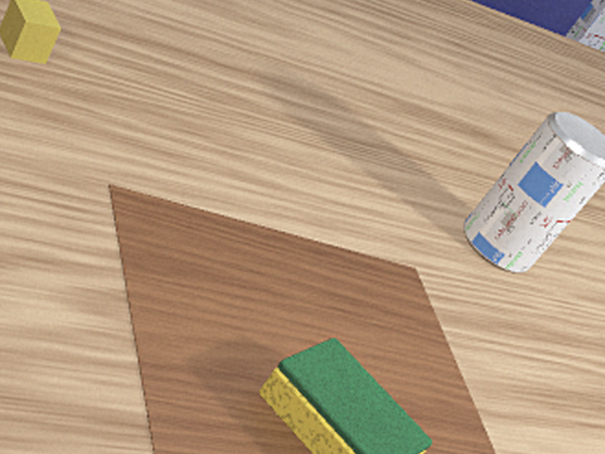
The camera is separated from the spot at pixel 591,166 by 86.0 cm.
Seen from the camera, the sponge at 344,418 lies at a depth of 62.1 cm.
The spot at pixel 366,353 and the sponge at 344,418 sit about 11.6 cm from each other.
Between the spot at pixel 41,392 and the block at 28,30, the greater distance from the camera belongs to the block at 28,30.
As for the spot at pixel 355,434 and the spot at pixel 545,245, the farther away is the spot at pixel 545,245.
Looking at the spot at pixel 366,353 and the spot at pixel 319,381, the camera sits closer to the spot at pixel 319,381.
